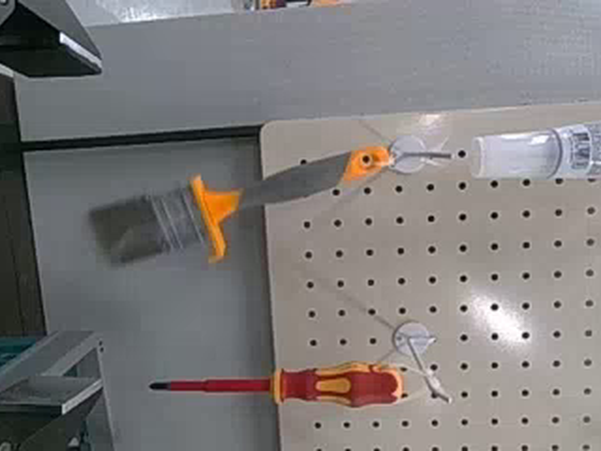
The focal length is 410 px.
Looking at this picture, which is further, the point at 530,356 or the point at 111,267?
the point at 111,267

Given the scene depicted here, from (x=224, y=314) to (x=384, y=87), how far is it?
0.282 metres

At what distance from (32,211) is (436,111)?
42.5 centimetres

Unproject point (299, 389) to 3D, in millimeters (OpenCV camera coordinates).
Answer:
(-1, 127, 311)

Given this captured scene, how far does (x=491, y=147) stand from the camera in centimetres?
27.9

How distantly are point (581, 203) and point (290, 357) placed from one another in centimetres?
30.8

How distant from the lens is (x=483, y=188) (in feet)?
1.222

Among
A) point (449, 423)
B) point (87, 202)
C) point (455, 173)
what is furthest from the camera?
point (87, 202)

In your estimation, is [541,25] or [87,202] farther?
[87,202]

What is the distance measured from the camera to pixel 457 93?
1.274 ft

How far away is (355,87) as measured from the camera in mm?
395

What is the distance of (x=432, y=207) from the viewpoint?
0.377 metres

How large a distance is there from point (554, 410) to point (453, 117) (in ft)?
0.984

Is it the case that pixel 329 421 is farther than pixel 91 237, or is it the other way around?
pixel 91 237

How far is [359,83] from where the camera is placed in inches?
15.53

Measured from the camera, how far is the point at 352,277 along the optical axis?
389 millimetres

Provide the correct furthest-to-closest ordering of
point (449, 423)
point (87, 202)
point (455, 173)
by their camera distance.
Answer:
point (87, 202), point (449, 423), point (455, 173)

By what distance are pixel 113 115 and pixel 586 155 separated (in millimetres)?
414

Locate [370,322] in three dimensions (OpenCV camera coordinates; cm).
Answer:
(6.8, 9.4, 39.3)

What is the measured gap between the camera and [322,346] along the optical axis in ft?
1.307

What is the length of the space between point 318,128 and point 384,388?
229 millimetres

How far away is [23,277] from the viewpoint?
0.424 meters

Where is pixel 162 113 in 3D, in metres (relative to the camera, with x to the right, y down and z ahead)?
(-0.139, -0.113, 0.412)
